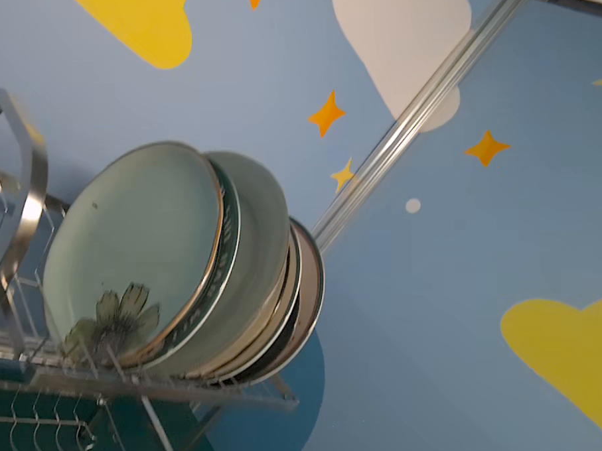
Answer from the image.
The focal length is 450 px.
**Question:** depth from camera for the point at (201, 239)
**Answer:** approximately 36.4 cm

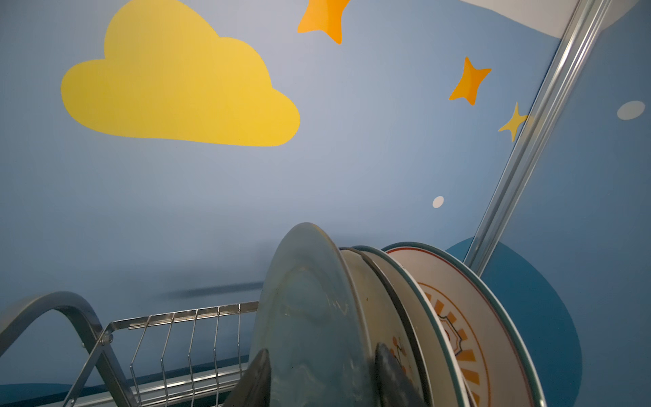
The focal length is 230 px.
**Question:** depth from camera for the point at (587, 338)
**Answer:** approximately 37.6 cm

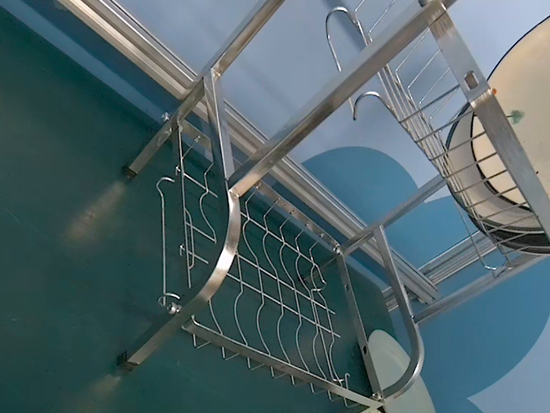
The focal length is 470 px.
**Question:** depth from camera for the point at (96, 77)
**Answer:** approximately 57.9 cm

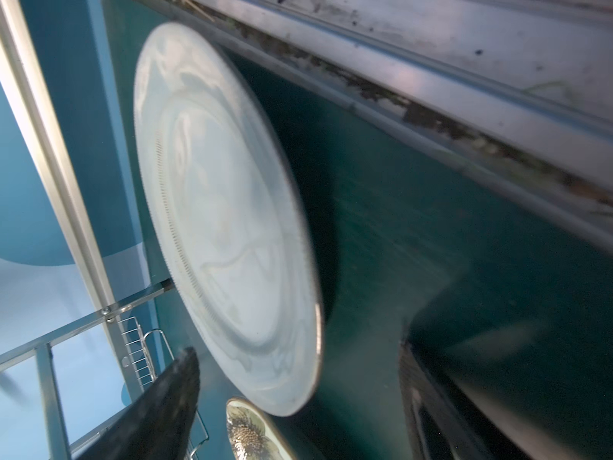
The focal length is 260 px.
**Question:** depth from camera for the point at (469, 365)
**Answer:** approximately 8.6 cm

